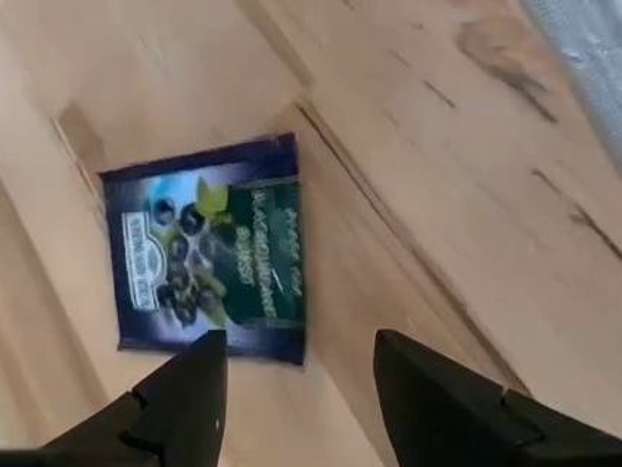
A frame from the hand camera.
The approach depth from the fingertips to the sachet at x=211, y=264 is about 4.2 centimetres.
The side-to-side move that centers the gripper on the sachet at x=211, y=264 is 2.6 centimetres left.
